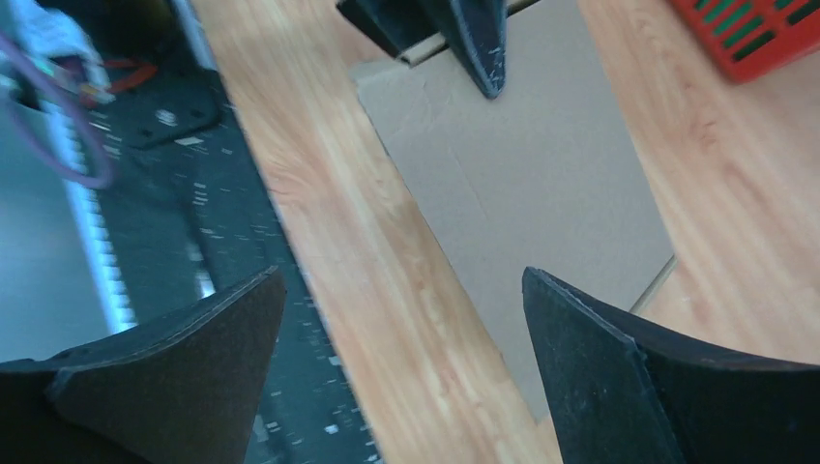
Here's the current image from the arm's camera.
Q: On which side of the gripper does the cardboard at (519, 166) appear in the picture, right or left?
A: right
Q: Which way in the frame, right or left, does the red basket at (755, 34) need to be nudged to align with the gripper?
A: left
Q: The red basket at (755, 34) is staying where it is; to get the cardboard at (519, 166) there, must it go farther from the camera or closer to it?
A: farther
